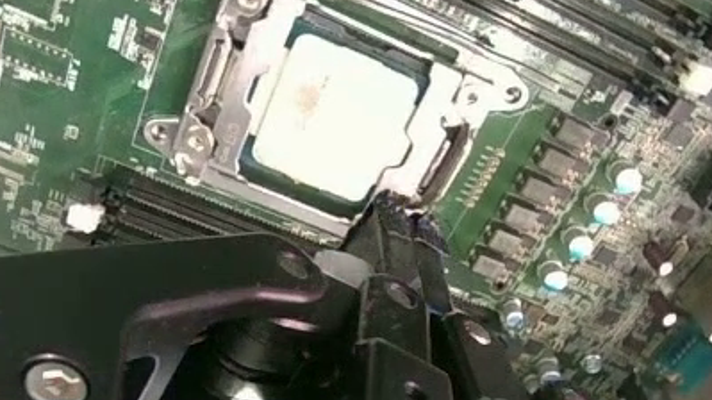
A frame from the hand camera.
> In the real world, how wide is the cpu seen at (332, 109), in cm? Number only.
4.8
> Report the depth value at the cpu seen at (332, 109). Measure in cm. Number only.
20.8
